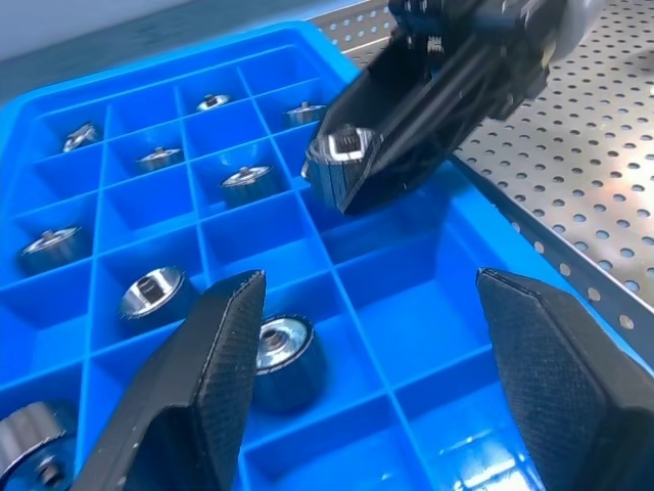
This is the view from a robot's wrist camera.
How far away from the viewer does the point at [391, 168] sit (centimeters)?
14.5

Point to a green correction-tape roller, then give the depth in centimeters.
Not in frame.

how far apart the seated roller @ [286, 353] and the point at [634, 136]
Measure in centimeters.
30.4

